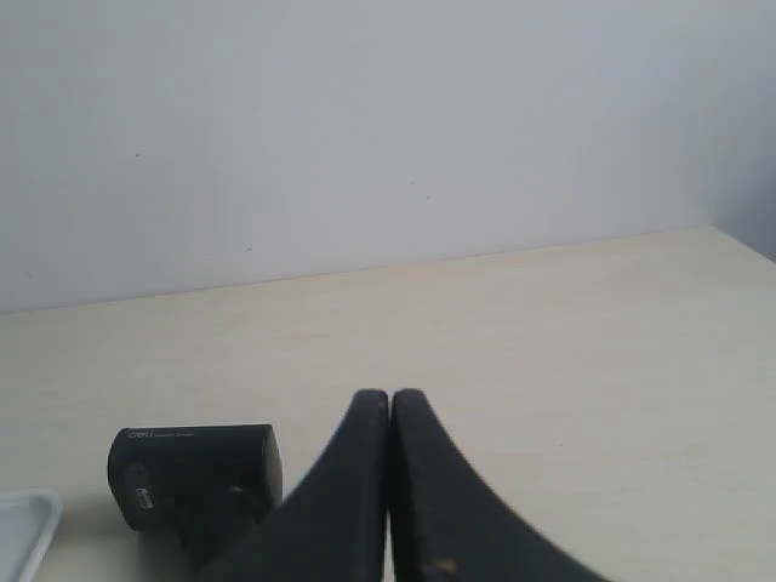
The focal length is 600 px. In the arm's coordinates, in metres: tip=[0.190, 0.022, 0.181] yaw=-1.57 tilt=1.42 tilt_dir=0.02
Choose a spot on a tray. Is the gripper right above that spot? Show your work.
Tray: at (22, 534)
Where the gripper would land: below the picture
Gap right in the picture ≈ -0.262 m
Gap up in the picture ≈ 0.167 m
Picture right, in the arm's axes = (cos(yaw), sin(yaw)) = (cos(-1.57), sin(-1.57)) = (0.001, -1.000)
Picture up, in the arm's axes = (-sin(yaw), cos(yaw)) = (1.000, 0.001)
Move = gap right * picture right + gap up * picture up = -0.262 * (0.001, -1.000) + 0.167 * (1.000, 0.001) = (0.167, 0.262) m
New position = tip + move = (0.190, 0.022) + (0.167, 0.262) = (0.357, 0.284) m
Length of the move = sqrt(0.167^2 + 0.262^2) = 0.311 m
Lined up (within 0.02 m)? 0.311 >= 0.02, so no
